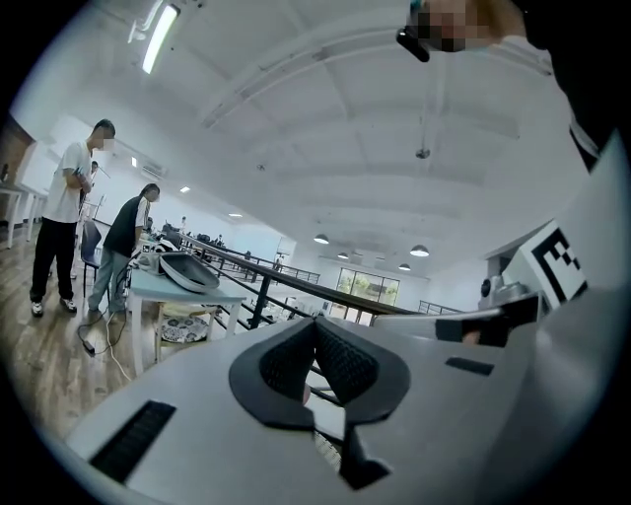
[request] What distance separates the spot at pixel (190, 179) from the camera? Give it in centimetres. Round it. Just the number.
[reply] 246
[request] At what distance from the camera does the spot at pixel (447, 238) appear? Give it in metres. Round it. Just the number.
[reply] 4.36
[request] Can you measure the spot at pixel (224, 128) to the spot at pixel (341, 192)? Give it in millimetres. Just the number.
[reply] 3606
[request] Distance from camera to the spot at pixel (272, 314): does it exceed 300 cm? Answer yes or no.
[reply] Yes.
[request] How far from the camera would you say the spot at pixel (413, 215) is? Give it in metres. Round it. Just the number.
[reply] 4.26
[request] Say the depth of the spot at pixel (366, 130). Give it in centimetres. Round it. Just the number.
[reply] 219
